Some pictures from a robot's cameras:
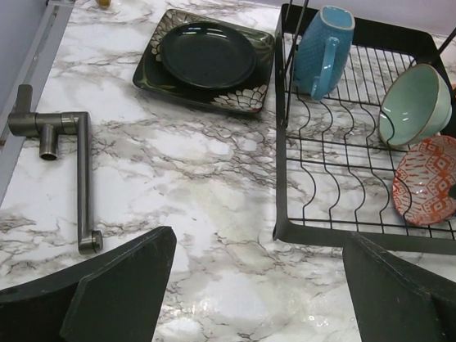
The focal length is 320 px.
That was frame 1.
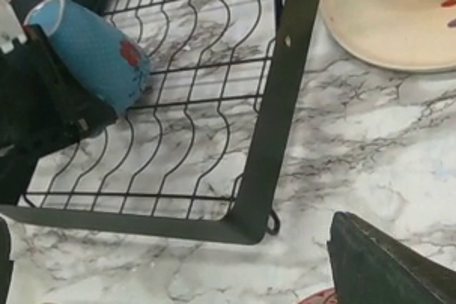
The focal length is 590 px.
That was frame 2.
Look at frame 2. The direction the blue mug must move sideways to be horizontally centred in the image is right.
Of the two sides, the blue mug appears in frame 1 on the right.
